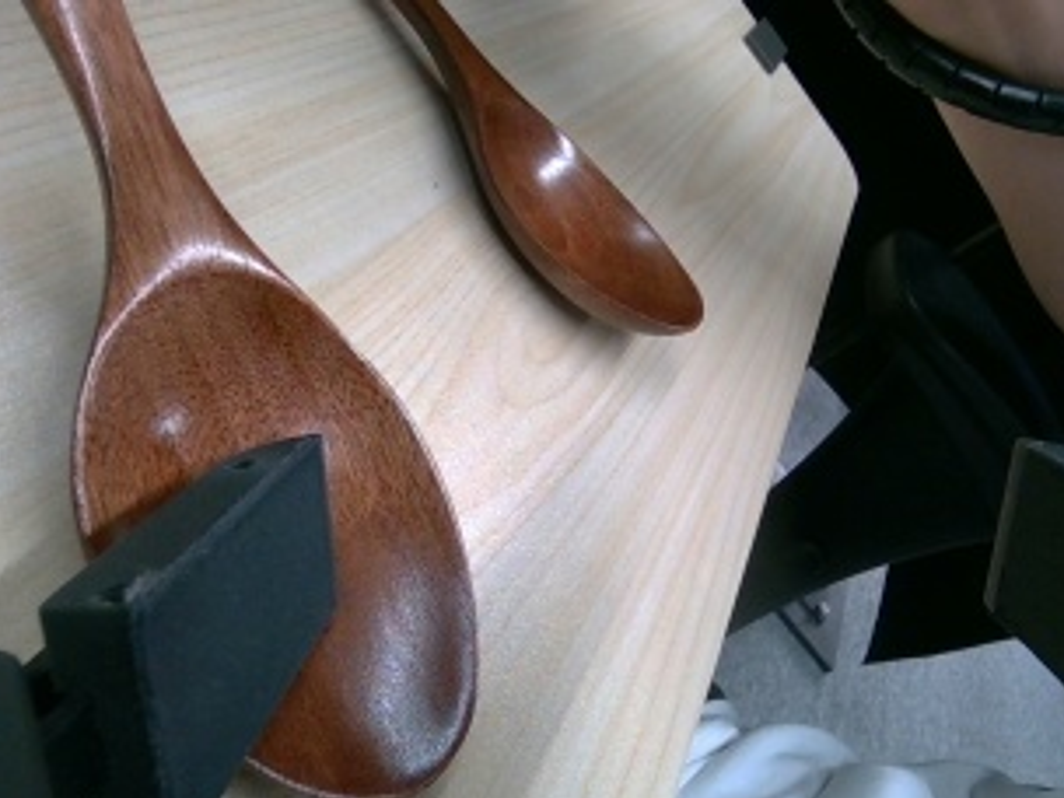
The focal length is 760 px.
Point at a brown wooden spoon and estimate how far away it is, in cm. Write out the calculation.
Pixel: (225, 372)
Opposite edges: (76, 498), (329, 322)
Span in the image = sqrt((329 - 76)^2 + (498 - 322)^2) = 308 px
Actual span ≈ 3.3 cm
Distance from the camera = focal length * actual span / span in the image = 760 * 3.3 / 308 = 8.1 cm
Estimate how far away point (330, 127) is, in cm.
14.1
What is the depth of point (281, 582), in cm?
7.3
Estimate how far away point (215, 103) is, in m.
0.125
